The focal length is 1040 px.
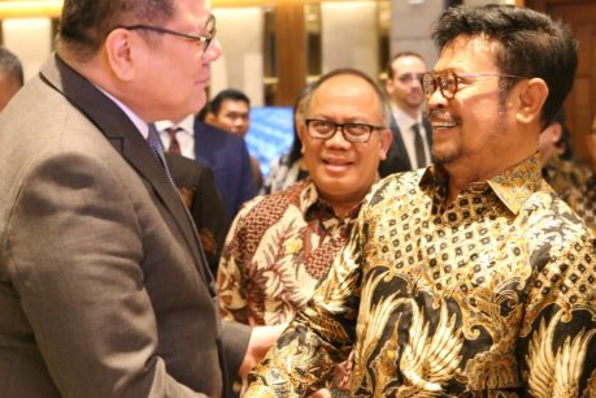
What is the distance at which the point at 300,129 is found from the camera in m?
3.44

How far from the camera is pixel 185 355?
1.77 m

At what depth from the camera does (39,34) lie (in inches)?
372

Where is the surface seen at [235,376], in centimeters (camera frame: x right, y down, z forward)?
(-15, 43, 252)

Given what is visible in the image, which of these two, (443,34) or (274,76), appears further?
(274,76)

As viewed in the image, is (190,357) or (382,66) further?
(382,66)

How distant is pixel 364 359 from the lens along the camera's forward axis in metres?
2.01

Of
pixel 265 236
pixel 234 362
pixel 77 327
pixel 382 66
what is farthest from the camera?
pixel 382 66

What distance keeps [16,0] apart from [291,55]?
2581 millimetres

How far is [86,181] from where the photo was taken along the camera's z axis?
161 centimetres

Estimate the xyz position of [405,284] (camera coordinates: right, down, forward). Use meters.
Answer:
(0.21, 0.16, 1.98)

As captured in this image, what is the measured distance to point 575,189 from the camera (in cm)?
436

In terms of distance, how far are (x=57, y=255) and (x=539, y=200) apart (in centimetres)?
92

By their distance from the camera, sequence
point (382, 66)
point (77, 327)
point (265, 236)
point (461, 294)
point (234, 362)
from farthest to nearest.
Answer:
point (382, 66) > point (265, 236) > point (234, 362) > point (461, 294) > point (77, 327)

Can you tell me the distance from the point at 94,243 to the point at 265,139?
21.8 feet

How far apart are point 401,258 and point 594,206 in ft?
8.15

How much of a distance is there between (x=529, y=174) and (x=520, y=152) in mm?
50

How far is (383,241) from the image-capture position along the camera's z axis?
2.04 m

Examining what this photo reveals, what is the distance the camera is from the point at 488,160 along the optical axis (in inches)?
79.2

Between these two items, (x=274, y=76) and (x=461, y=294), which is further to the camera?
(x=274, y=76)

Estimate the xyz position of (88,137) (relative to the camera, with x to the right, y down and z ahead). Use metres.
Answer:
(-0.34, -0.10, 1.67)

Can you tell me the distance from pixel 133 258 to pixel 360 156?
130 cm

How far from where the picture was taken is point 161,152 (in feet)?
6.48
